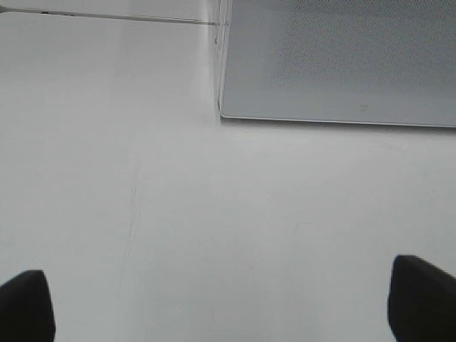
vertical end effector jog to the white microwave near x=363, y=61 in wrist frame (cm; count up as positive): 3.6
end effector to the white microwave near x=363, y=61 axial (cm): 39.5
the white microwave near x=363, y=61 offset from gripper (L/R) (cm; use signs: + is right): 16.2
